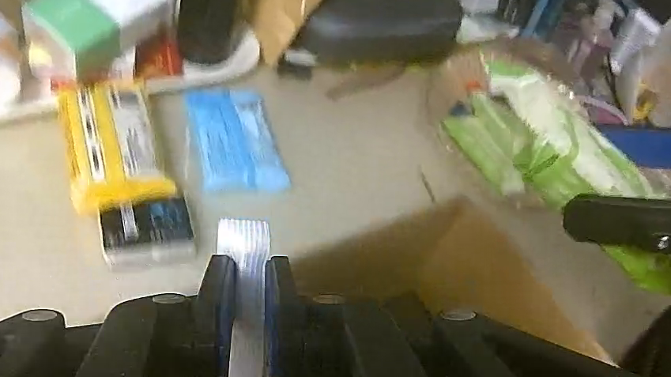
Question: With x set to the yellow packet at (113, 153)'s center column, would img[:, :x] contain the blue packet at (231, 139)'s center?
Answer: no

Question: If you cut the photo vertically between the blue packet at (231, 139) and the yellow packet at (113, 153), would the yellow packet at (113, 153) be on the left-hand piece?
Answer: yes

